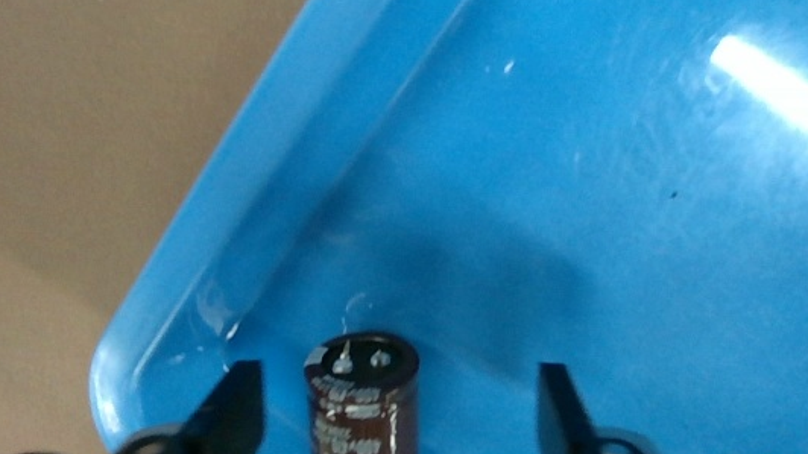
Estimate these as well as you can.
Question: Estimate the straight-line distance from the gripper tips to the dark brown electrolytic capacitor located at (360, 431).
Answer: 3.2 cm

